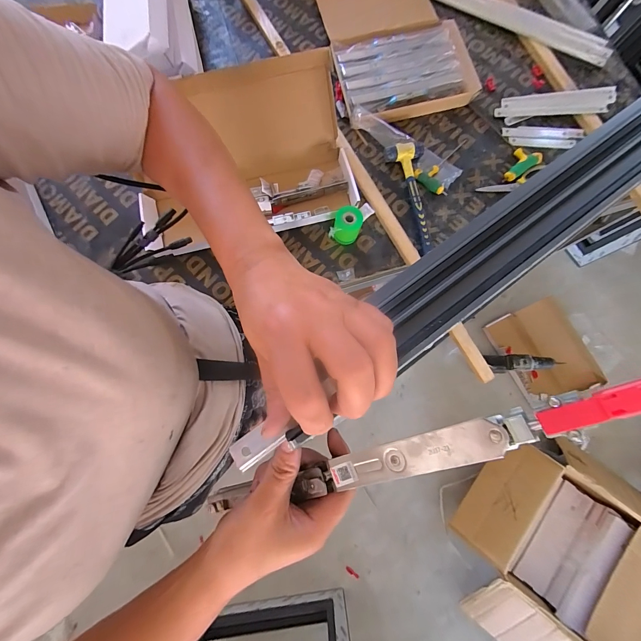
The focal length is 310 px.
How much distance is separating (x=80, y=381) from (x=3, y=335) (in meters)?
0.043

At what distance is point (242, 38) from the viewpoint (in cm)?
70.3

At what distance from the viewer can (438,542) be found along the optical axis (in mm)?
1290

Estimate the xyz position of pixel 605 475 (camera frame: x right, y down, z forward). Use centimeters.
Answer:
(108.9, 59.1, 122.7)

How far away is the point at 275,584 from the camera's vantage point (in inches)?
50.47

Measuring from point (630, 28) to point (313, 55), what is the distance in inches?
52.05

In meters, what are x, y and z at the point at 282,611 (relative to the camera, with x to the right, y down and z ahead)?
(-0.153, 1.125, 1.217)

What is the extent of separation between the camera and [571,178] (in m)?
0.269

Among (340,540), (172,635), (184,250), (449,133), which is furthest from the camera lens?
(340,540)

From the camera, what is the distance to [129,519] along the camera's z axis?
23.1cm

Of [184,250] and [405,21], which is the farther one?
[405,21]

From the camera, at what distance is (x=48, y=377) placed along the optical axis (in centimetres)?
15.9

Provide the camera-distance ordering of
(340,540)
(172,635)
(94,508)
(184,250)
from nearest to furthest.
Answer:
(94,508) → (172,635) → (184,250) → (340,540)

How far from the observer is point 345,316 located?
0.599ft

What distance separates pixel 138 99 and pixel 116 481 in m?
0.287

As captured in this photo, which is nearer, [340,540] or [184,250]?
[184,250]

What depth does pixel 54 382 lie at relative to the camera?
0.162 meters

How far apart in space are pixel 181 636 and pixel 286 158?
0.690 m

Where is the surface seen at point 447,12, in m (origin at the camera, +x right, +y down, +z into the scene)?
(0.301, -0.740, 0.727)

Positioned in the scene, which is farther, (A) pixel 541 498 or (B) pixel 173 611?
(A) pixel 541 498

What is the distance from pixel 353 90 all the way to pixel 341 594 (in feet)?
5.523

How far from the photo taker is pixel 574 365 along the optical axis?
4.520 ft

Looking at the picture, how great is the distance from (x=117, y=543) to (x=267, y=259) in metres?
0.237
